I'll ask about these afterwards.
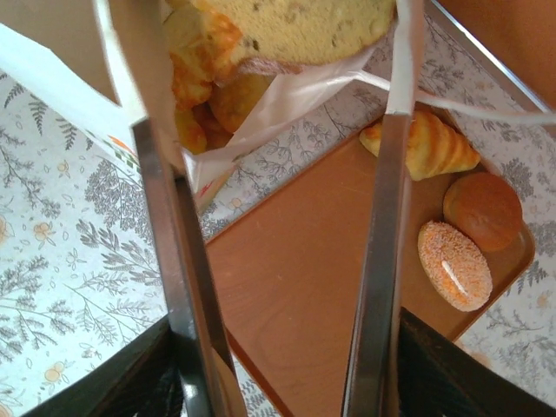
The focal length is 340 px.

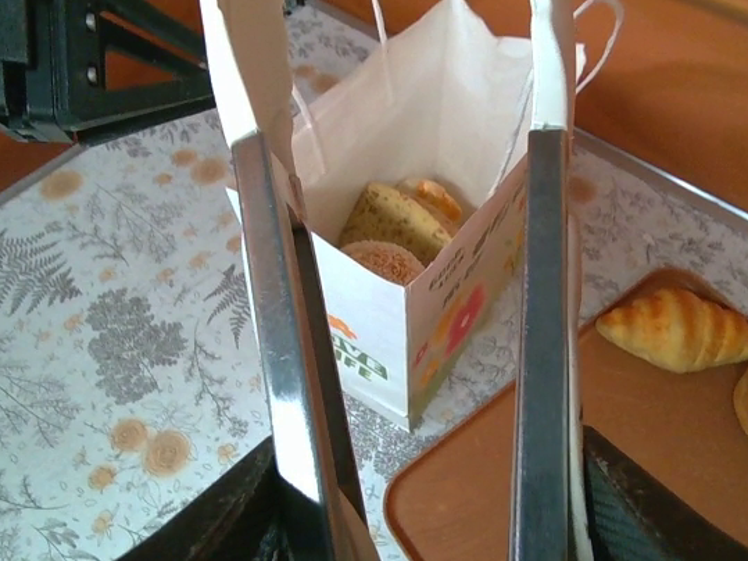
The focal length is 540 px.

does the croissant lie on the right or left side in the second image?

Right.

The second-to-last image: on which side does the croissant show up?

Right.

